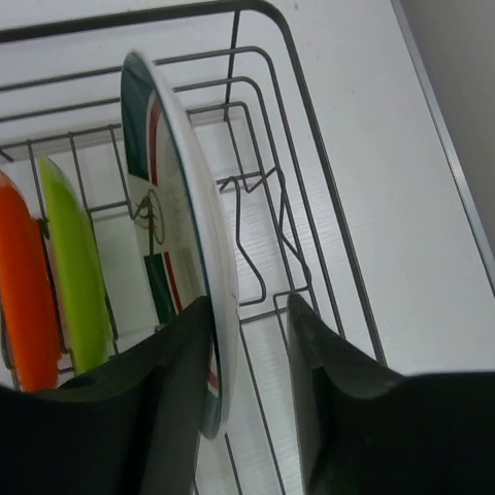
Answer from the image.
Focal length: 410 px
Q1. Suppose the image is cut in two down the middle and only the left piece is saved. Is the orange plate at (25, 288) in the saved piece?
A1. Yes

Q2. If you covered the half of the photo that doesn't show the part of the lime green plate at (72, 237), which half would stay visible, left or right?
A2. Left

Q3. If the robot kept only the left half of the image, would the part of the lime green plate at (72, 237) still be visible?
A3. Yes

